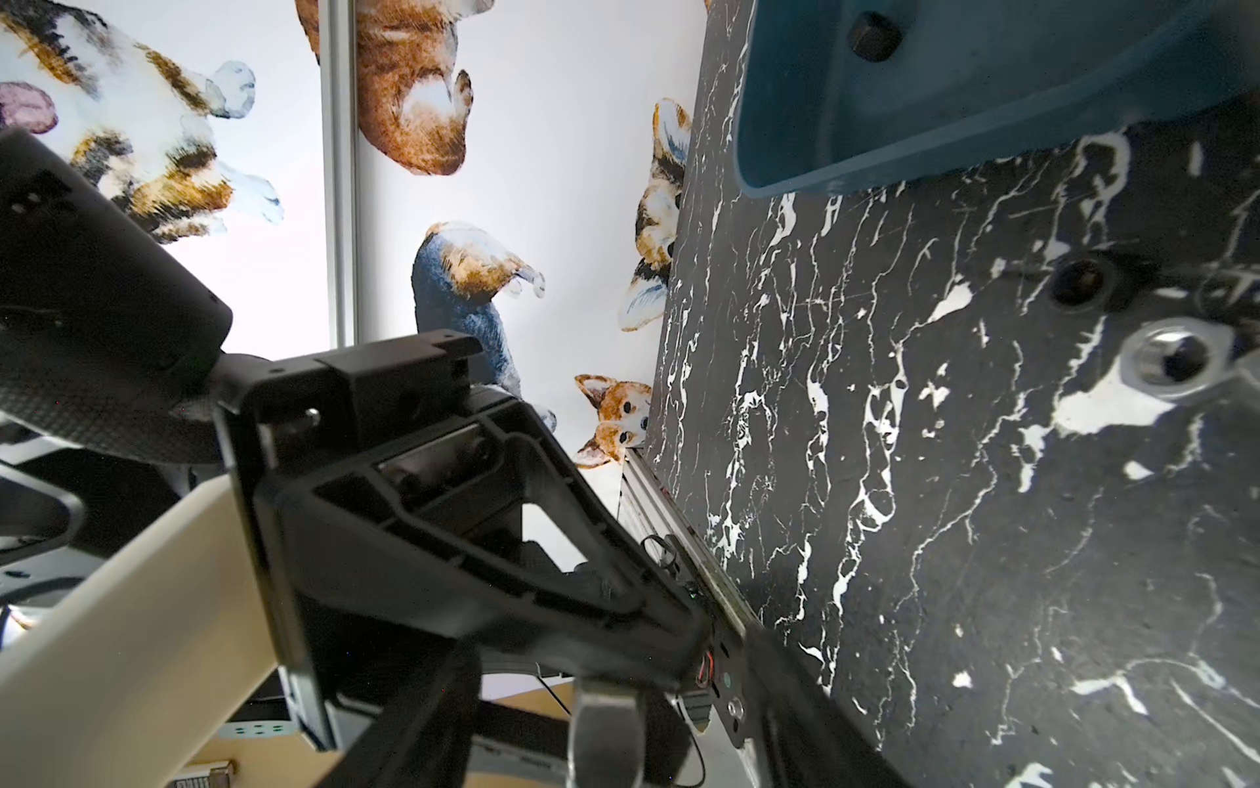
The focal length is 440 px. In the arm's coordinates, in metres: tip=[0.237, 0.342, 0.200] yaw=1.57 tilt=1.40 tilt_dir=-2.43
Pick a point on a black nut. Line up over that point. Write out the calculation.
Black nut: pixel (1085, 282)
Spot straight below the gripper: (614, 651)
Gap right in the picture: about 0.017 m
Gap up in the picture: about 0.112 m
Picture right, in the arm's axes = (cos(yaw), sin(yaw)) = (cos(1.57), sin(1.57)) = (0.001, 1.000)
Picture up, in the arm's axes = (-sin(yaw), cos(yaw)) = (-1.000, 0.001)
Move = gap right * picture right + gap up * picture up = 0.017 * (0.001, 1.000) + 0.112 * (-1.000, 0.001) = (-0.112, 0.017) m
New position = tip + move = (0.237, 0.342) + (-0.112, 0.017) = (0.125, 0.359) m
Length of the move = sqrt((-0.112)^2 + 0.017^2) = 0.113 m
Already lined up (within 0.02 m)? 0.113 >= 0.02, so no
